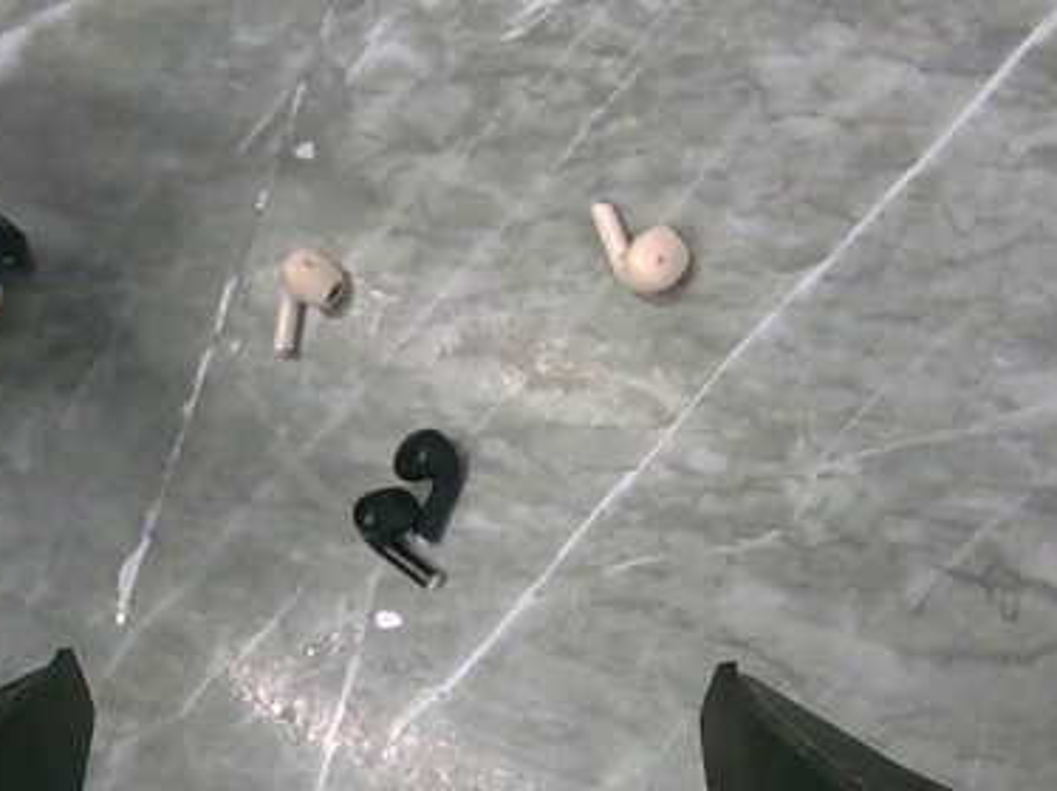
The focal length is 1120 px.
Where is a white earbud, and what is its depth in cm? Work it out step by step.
Pixel: (651, 261)
Opposite edges: (604, 241), (685, 273)
Apparent size = sqrt((685 - 604)^2 + (273 - 241)^2) = 87 px
Physical size ≈ 2.4 cm
Distance from the camera = focal length * physical size / apparent size = 1120 * 2.4 / 87 = 30.9 cm
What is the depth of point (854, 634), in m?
0.278
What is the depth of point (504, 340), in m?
0.311
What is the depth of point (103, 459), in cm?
35.3
